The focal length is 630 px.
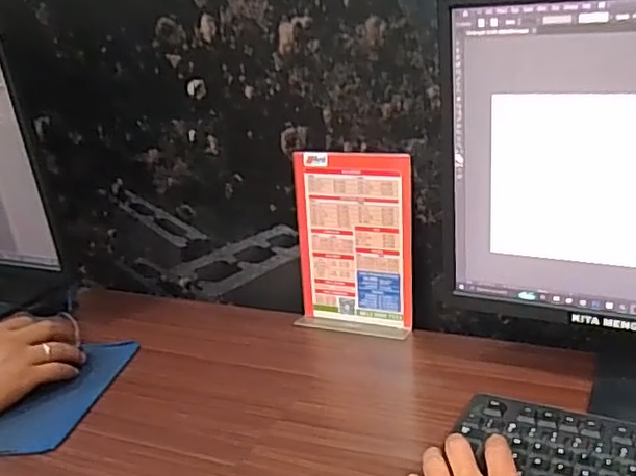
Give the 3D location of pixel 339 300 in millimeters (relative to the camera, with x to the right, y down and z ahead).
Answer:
(31, 83, 804)

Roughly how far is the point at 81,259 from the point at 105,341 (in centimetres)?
24.9

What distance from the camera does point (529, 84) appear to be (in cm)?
54.1

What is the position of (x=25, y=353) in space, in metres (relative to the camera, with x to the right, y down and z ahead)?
(-0.303, 0.126, 0.695)

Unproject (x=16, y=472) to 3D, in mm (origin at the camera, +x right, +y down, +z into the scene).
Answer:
(-278, 221, 601)

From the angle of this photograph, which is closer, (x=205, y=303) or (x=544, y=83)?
(x=544, y=83)

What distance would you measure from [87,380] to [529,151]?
538 millimetres

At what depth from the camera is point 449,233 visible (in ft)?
2.051

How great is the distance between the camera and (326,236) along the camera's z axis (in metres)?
0.797

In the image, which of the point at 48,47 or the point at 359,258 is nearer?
the point at 359,258

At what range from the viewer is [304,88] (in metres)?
0.760

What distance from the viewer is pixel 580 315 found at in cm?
56.8

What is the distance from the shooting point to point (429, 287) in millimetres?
760

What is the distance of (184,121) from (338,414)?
44.3cm

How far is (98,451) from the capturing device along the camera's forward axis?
608mm

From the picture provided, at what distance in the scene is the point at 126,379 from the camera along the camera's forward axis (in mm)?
733

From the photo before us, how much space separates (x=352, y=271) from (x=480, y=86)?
0.302m

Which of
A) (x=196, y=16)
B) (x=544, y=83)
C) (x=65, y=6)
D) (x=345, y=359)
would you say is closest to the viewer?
(x=544, y=83)

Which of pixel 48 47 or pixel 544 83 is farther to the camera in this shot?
pixel 48 47

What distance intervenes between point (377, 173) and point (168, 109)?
0.976ft

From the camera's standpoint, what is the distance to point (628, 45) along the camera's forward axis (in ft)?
1.610

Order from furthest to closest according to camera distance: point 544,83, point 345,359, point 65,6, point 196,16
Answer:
point 65,6 > point 196,16 > point 345,359 > point 544,83

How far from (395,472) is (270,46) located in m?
0.496
